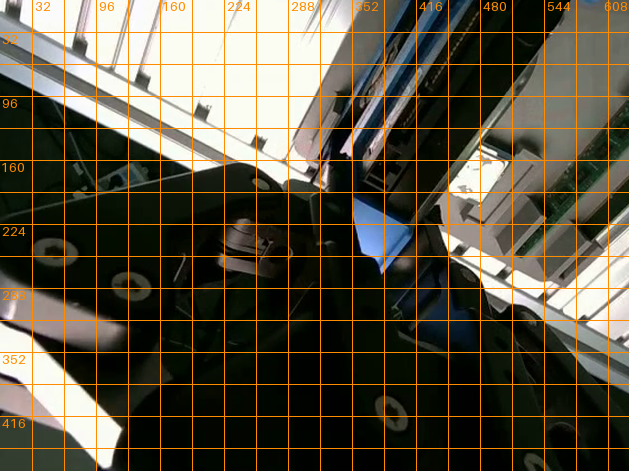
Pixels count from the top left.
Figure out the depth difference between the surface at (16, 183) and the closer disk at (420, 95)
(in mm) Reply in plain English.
by 1164 millimeters
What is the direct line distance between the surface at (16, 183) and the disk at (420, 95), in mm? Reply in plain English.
They're about 1468 millimeters apart.
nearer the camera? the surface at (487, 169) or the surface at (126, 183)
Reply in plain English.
The surface at (487, 169), it seems.
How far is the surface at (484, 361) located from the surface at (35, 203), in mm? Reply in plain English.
Looks like 1499 millimeters.
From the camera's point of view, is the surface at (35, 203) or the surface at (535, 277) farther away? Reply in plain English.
The more distant is the surface at (35, 203).
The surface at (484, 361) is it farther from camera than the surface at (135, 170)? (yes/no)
no
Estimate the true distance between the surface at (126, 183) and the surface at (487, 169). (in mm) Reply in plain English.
I get 1165 millimeters.
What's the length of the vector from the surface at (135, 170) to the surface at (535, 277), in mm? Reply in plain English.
1127 millimeters or so.
